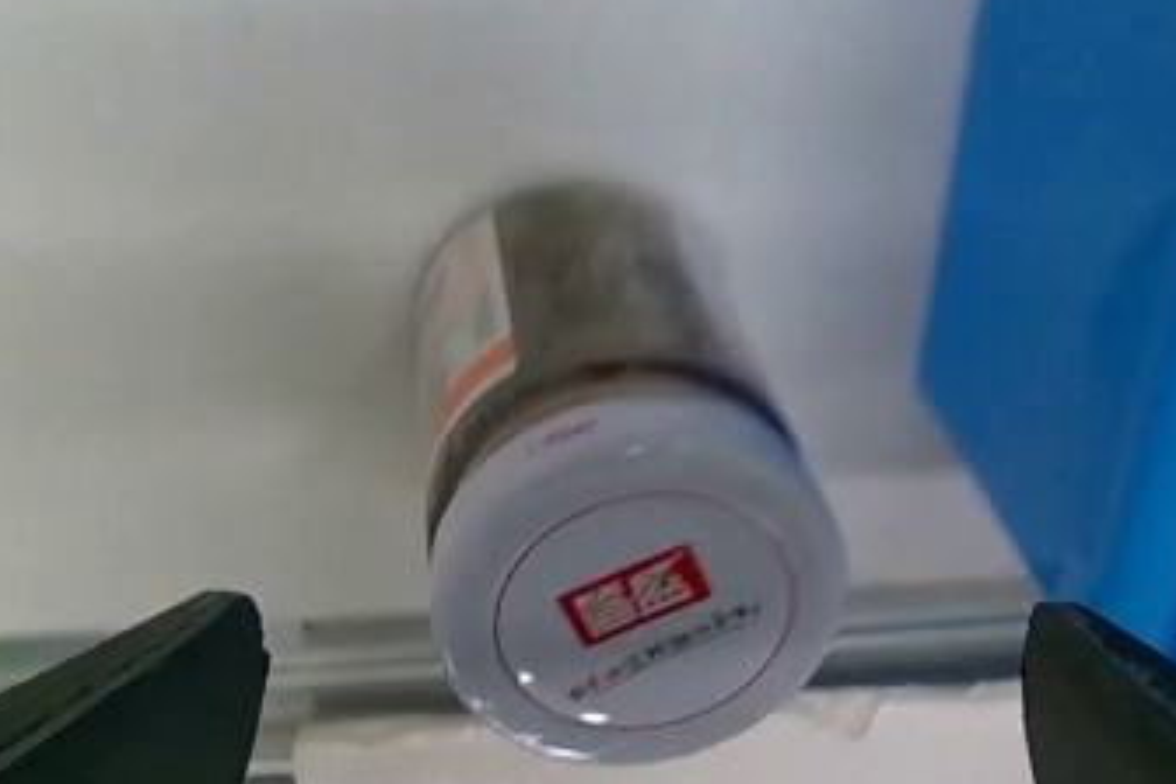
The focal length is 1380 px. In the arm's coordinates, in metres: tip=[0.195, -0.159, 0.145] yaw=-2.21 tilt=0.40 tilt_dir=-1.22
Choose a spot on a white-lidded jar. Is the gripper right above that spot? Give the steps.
White-lidded jar: pixel (635, 547)
Where the gripper would land: (575, 437)
Error right in the image: about 0.007 m
Error up in the image: about -0.016 m
Image right, in the arm's axes = (cos(yaw), sin(yaw)) = (cos(-2.21), sin(-2.21)) = (-0.597, -0.803)
Image up, in the arm's axes = (-sin(yaw), cos(yaw)) = (0.803, -0.597)
Move = error right * image right + error up * image up = 0.007 * (-0.597, -0.803) + (-0.016) * (0.803, -0.597) = (-0.017, 0.004) m
Target = tip + move = (0.195, -0.159) + (-0.017, 0.004) = (0.178, -0.155) m
Length of the move = sqrt((-0.017)^2 + 0.004^2) = 0.017 m
Lined up (within 0.02 m)? 0.017 < 0.02, so yes
